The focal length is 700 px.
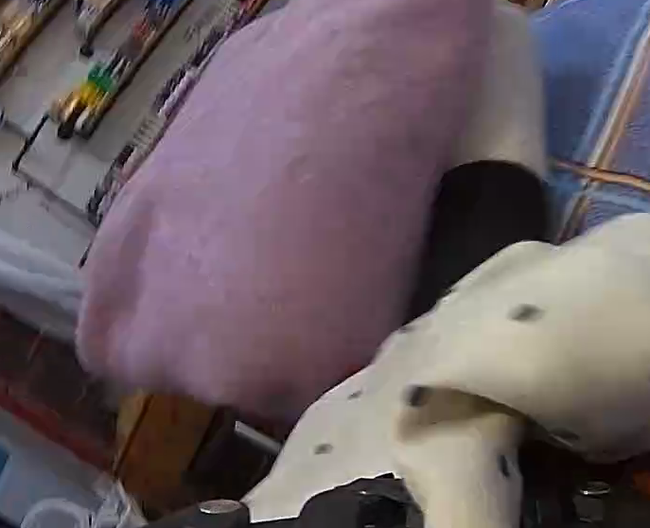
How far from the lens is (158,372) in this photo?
426 millimetres

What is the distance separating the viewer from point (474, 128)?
0.401 meters

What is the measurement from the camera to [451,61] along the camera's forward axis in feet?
1.298

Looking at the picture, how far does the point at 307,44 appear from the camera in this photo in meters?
0.418

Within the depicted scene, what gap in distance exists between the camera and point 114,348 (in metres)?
0.458

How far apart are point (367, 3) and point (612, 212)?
0.648 ft

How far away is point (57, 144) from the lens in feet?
7.950

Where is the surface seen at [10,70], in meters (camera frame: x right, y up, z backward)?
(-1.185, 0.697, -2.361)

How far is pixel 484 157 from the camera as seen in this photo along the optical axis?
401mm

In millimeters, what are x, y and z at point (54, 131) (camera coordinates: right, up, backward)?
(-1001, 476, -2418)

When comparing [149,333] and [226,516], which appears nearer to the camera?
[226,516]

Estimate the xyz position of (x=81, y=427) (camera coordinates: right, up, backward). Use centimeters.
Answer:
(-89.0, -56.3, -238.7)

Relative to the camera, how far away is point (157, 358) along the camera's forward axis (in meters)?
0.424

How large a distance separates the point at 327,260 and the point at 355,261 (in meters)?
0.014

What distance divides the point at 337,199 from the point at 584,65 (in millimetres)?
238

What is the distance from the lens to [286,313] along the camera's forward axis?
0.366 meters

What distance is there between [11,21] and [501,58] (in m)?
2.438

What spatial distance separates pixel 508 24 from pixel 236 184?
204 mm

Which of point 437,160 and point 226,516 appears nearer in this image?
point 226,516

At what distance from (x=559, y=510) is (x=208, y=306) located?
12.48 inches
